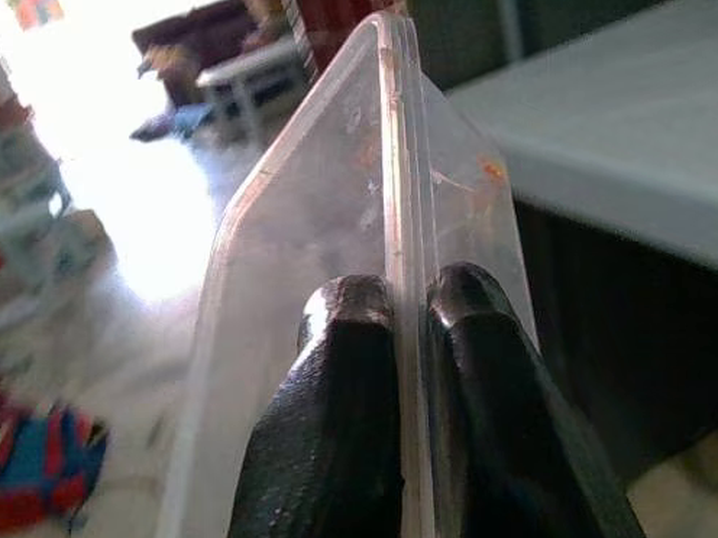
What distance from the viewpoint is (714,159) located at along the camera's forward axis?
0.323 metres

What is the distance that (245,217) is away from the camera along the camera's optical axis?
0.172 m

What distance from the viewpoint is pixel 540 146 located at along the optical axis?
412mm

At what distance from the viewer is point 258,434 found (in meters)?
0.067

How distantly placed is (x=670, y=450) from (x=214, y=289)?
0.994 m

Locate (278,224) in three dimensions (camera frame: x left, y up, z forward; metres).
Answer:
(0.023, 0.013, 0.170)

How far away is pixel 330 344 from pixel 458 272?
29 millimetres

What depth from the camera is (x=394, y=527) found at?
6.4cm

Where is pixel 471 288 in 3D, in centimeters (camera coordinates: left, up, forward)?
(-1.6, -0.3, 8.6)

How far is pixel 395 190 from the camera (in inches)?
4.28

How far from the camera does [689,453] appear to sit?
960mm

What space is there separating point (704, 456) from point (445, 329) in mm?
1063

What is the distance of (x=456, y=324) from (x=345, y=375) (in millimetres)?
18

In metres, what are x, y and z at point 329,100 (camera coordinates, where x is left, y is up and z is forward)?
(0.008, 0.045, 0.157)

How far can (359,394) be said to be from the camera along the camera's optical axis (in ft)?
0.213

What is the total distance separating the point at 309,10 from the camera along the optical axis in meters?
0.611
